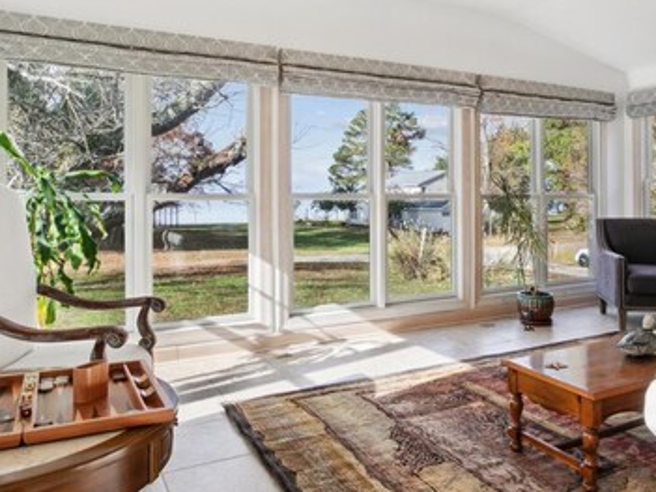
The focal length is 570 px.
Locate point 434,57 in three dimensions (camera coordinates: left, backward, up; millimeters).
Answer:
(-903, -4588, 1589)

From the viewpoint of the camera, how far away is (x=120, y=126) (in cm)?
391

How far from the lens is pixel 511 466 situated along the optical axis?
2339mm

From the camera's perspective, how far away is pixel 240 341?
13.6ft

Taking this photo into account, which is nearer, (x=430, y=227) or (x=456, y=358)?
(x=456, y=358)

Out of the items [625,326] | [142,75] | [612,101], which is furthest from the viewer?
[612,101]

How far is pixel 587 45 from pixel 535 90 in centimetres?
77

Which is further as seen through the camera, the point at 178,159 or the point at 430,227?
the point at 430,227

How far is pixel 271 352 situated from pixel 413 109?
2.31 metres

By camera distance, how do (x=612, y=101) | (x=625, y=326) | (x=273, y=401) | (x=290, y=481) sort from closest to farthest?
(x=290, y=481) → (x=273, y=401) → (x=625, y=326) → (x=612, y=101)

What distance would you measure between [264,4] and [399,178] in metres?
1.76

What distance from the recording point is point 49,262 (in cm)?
335

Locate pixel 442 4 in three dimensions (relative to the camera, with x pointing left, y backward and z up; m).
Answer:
(-0.97, -4.55, 2.03)

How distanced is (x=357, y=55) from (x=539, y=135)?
2.15 metres

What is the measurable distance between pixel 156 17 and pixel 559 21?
3394 millimetres

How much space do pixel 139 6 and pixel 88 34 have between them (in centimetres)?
39

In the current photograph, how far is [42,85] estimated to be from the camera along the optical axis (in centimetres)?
374

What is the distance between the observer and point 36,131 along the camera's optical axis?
3.76 metres

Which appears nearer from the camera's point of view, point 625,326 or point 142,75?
point 142,75

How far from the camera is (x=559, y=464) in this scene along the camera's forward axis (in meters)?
2.35

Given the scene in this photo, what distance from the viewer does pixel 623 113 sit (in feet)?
18.0

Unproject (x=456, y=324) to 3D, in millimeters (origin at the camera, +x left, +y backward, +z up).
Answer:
(-1122, -4861, -664)

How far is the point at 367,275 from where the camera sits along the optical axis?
476cm
